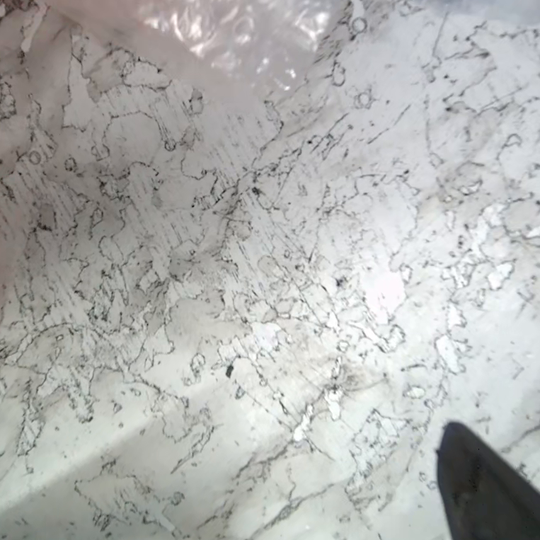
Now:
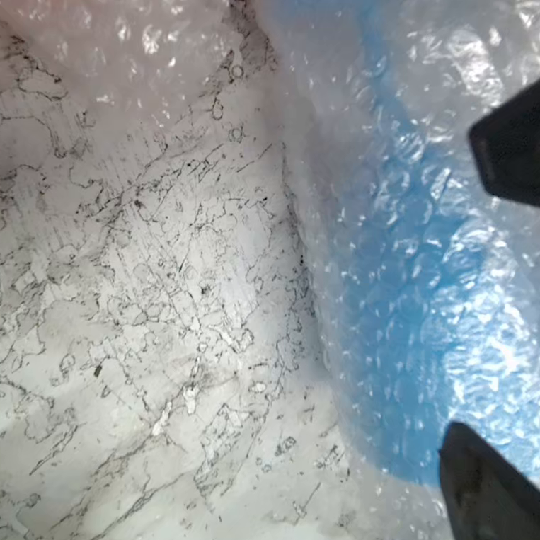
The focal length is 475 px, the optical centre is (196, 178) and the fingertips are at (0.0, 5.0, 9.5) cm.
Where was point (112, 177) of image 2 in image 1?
[225, 165]
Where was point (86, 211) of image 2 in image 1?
[202, 204]
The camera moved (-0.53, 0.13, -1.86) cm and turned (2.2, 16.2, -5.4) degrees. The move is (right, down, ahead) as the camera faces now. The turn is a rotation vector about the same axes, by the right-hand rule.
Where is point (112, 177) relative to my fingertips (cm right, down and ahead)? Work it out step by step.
Same point in image 1: (225, 165)
Lens distortion: small
Without the rotation = (225, 165) rotated by (-2.2, -16.2, 5.4) degrees = (89, 180)
Parallax in x = 89 - 112 = -23 px
Pixels from centre = 89 - 196 = -107 px
Depth = (focal length × move right - pixels from centre × move ahead) / parallax = (475 × (-0.53) - (-107) × (-1.86)) / (-23) = (-251.75 - 199.02) / (-23) = -450.77 / (-23) = 19.6 cm
Right of the camera = (x - centre x) × depth / focal length = (112 - 196) × 19.6 / 475 = -3.5 cm
Down from the camera = (y - centre y) × depth / focal length = (177 - 178) × 19.6 / 475 = 0.0 cm
Offset = (right, down, depth) - fingertips = (-3.5, 0.0, 19.6) - (0.0, 5.0, 9.5) = (-3.5, -5.0, 10.1) cm
Between the fingers? no
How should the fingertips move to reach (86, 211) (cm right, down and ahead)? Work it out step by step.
Same point in image 1: (202, 204)
Lens distortion: small
Without the rotation = (202, 204) rotated by (-2.2, -16.2, 5.4) degrees = (61, 218)
Parallax in x = 61 - 86 = -25 px
Pixels from centre = 61 - 196 = -135 px
Depth = (focal length × move right - pixels from centre × move ahead) / parallax = (475 × (-0.53) - (-135) × (-1.86)) / (-25) = (-251.75 - 251.1) / (-25) = -502.85 / (-25) = 20.1 cm
Right of the camera = (x - centre x) × depth / focal length = (86 - 196) × 20.1 / 475 = -4.7 cm
Down from the camera = (y - centre y) × depth / focal length = (211 - 178) × 20.1 / 475 = 1.4 cm
Offset = (right, down, depth) - fingertips = (-4.7, 1.4, 20.1) - (0.0, 5.0, 9.5) = (-4.7, -3.6, 10.6) cm
Between the fingers? no
